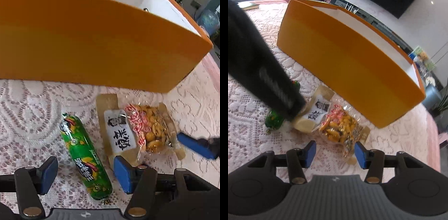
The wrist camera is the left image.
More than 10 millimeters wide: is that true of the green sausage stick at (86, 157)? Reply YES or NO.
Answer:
YES
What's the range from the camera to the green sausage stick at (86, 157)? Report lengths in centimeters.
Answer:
approximately 15.6 centimeters
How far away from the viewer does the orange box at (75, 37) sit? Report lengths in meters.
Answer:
approximately 0.155 meters
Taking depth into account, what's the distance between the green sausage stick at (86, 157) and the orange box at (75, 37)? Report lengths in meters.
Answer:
approximately 0.111 meters
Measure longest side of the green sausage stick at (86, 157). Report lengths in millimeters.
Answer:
approximately 91 millimeters
